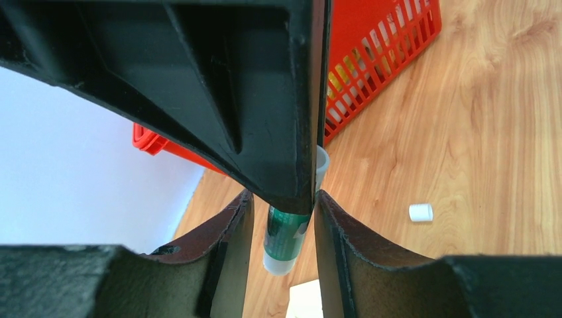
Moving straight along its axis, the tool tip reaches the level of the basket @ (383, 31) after thirty centimetres.
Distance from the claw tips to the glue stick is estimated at three centimetres.
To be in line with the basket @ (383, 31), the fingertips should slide thirteen centimetres to the right.
